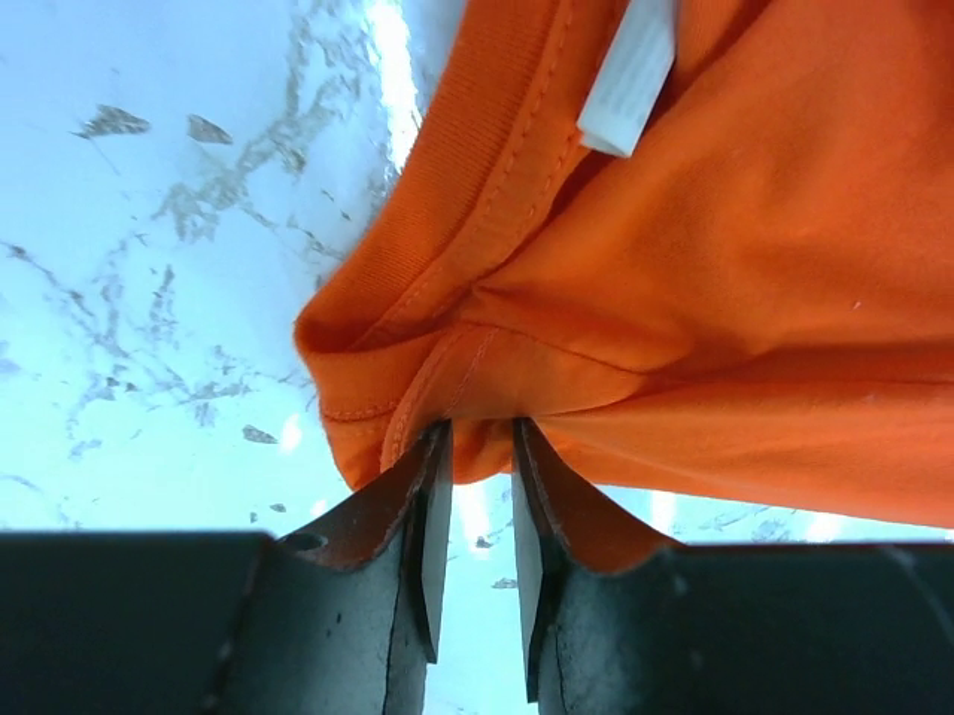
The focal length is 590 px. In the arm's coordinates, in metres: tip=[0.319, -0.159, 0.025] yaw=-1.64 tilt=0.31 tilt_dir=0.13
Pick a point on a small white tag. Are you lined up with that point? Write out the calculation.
Small white tag: pixel (641, 55)
Spot straight below the gripper: (479, 430)
Error right in the image ≈ 0.028 m
Error up in the image ≈ 0.087 m
Image right, in the arm's axes = (cos(yaw), sin(yaw)) = (cos(-1.64), sin(-1.64)) = (-0.069, -0.998)
Image up, in the arm's axes = (-sin(yaw), cos(yaw)) = (0.998, -0.069)
Move = error right × image right + error up × image up = 0.028 × (-0.069, -0.998) + 0.087 × (0.998, -0.069) = (0.085, -0.034) m
New position = tip + move = (0.319, -0.159) + (0.085, -0.034) = (0.404, -0.193) m
Distance to move = √(0.085² + (-0.034)²) = 0.092 m
Lined up (within 0.02 m)? 0.092 ≥ 0.02, so no
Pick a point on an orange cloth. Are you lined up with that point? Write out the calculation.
Orange cloth: pixel (717, 309)
Spot straight below the gripper: (479, 430)
Error right in the image ≈ 0.054 m
Error up in the image ≈ 0.036 m
Image right, in the arm's axes = (cos(yaw), sin(yaw)) = (cos(-1.64), sin(-1.64)) = (-0.069, -0.998)
Image up, in the arm's axes = (-sin(yaw), cos(yaw)) = (0.998, -0.069)
Move = error right × image right + error up × image up = 0.054 × (-0.069, -0.998) + 0.036 × (0.998, -0.069) = (0.032, -0.056) m
New position = tip + move = (0.319, -0.159) + (0.032, -0.056) = (0.351, -0.215) m
Distance to move = √(0.032² + (-0.056)²) = 0.064 m
Lined up (within 0.02 m)? 0.064 ≥ 0.02, so no
